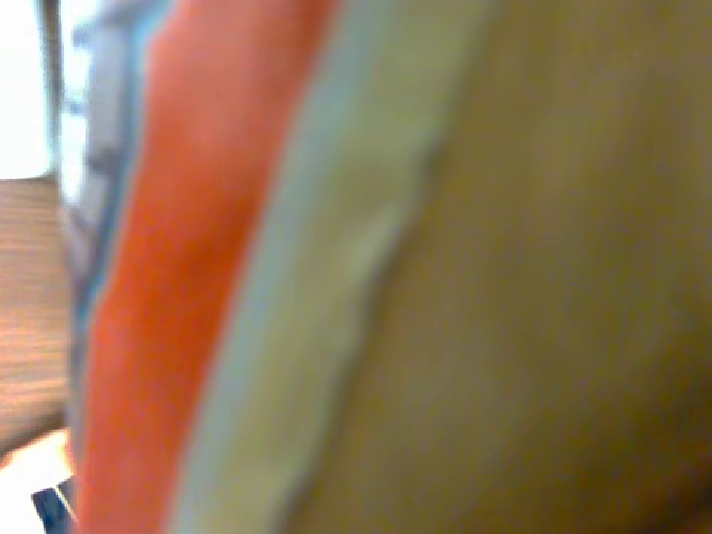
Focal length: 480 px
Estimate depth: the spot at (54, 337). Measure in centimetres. approximately 26.6 cm
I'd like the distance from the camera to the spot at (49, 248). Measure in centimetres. approximately 28.0 cm
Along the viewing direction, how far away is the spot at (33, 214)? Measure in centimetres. approximately 28.3 cm
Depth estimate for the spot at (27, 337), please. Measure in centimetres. approximately 26.0 cm
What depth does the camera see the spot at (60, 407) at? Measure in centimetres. approximately 25.6 cm
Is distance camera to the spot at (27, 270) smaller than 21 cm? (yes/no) no
